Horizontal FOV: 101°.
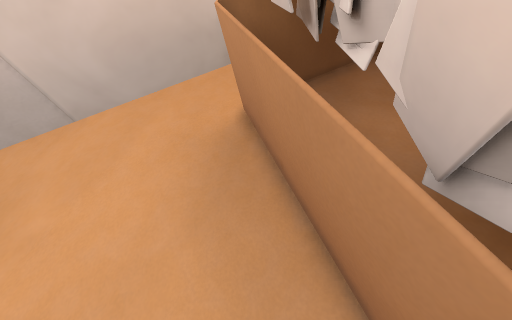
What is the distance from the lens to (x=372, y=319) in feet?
0.86

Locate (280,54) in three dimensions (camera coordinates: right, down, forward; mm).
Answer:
(60, -260, 520)

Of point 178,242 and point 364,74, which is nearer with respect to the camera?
point 178,242

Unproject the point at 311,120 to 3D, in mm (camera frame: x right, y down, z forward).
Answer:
(52, -37, 196)

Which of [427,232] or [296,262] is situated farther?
[296,262]

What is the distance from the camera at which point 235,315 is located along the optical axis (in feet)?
1.01

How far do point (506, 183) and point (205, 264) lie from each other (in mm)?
378

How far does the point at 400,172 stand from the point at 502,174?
0.327ft

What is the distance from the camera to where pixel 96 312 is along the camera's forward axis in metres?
0.34

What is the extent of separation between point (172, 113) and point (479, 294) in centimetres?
69.4

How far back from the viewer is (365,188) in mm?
154

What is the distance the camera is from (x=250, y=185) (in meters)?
0.44

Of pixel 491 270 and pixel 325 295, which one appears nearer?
pixel 491 270

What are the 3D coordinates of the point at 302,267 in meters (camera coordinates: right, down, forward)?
(0.073, 0.169, 0.331)

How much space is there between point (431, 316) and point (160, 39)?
3.934 feet

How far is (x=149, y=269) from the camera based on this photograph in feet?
1.22

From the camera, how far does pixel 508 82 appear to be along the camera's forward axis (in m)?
0.10

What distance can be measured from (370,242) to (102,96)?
1286mm

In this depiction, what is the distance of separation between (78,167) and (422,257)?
73.9 cm

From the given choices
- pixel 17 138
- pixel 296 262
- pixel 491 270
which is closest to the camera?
pixel 491 270

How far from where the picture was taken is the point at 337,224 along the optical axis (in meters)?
0.24

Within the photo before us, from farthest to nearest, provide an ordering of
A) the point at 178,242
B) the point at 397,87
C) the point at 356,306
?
the point at 178,242
the point at 356,306
the point at 397,87

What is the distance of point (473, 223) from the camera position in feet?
1.04
